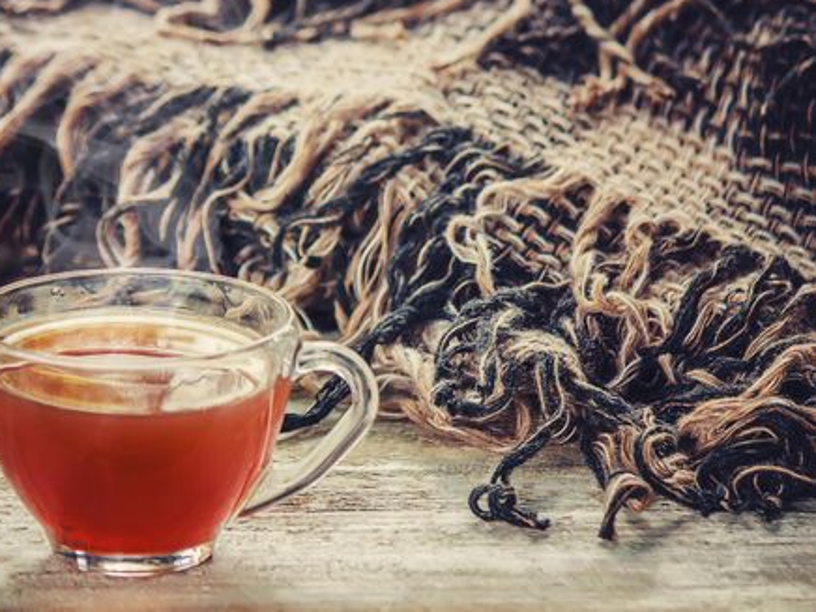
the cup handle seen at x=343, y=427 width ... 0.025 m
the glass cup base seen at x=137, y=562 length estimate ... 0.042 m
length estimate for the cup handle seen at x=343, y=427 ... 0.052 m
